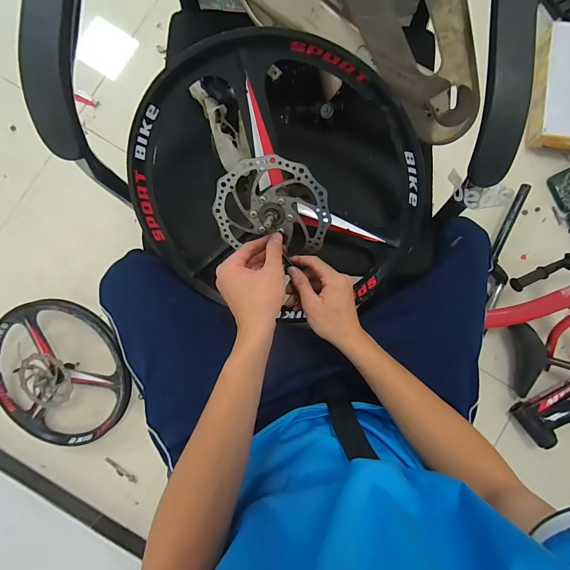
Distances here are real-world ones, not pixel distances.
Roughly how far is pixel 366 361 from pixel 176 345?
10.86 inches

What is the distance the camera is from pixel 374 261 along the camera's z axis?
499 mm

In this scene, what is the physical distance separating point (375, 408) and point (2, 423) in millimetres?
1170

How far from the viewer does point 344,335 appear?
1.304 ft

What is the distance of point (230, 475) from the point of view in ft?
1.126

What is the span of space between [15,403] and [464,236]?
126.0cm

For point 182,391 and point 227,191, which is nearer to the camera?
point 227,191

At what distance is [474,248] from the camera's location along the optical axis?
0.521 metres

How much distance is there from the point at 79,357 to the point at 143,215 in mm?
764

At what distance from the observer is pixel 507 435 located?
0.980 meters

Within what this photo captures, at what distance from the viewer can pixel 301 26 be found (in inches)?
15.72

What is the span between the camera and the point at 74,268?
1.095 m

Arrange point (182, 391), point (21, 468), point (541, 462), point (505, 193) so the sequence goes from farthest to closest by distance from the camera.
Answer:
point (21, 468)
point (541, 462)
point (182, 391)
point (505, 193)

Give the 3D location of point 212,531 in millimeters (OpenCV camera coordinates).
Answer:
(-62, 225, 320)

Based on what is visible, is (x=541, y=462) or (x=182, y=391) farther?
(x=541, y=462)

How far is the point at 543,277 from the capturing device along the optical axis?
0.704m

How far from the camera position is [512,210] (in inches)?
33.32

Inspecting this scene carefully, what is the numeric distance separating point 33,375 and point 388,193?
1018 mm

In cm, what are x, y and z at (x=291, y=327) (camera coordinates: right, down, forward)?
(1.4, 6.1, 48.0)

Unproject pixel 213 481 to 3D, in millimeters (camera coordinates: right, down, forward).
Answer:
(-64, 186, 330)

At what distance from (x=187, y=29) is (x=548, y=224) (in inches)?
42.34

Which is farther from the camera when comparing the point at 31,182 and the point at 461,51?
the point at 31,182

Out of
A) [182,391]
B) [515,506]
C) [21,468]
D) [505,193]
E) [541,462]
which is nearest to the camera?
[515,506]
